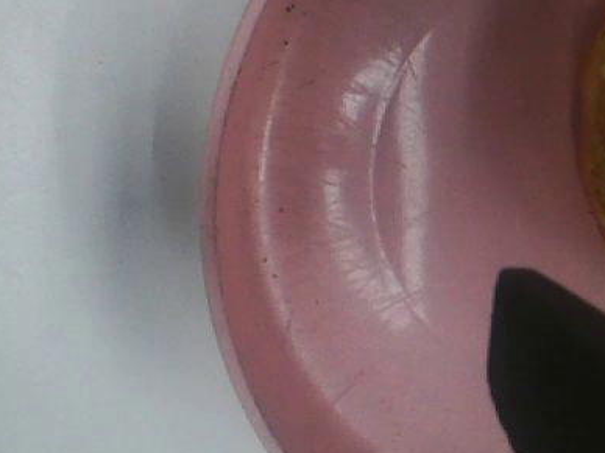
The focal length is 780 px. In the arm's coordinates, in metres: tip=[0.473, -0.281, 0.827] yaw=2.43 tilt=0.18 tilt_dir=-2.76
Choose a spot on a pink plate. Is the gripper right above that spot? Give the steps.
Pink plate: pixel (371, 176)
Going straight down, the gripper lands at: (186, 201)
Error right in the picture ≈ 0.044 m
Error up in the picture ≈ 0.007 m
Picture right, in the arm's axes = (cos(yaw), sin(yaw)) = (cos(2.43), sin(2.43)) = (-0.757, 0.653)
Picture up, in the arm's axes = (-sin(yaw), cos(yaw)) = (-0.653, -0.757)
Move = error right * picture right + error up * picture up = 0.044 * (-0.757, 0.653) + 0.007 * (-0.653, -0.757) = (-0.038, 0.023) m
New position = tip + move = (0.473, -0.281) + (-0.038, 0.023) = (0.435, -0.258) m
Distance to move = sqrt((-0.038)^2 + 0.023^2) = 0.044 m
Lined up (within 0.02 m)? 0.044 >= 0.02, so no
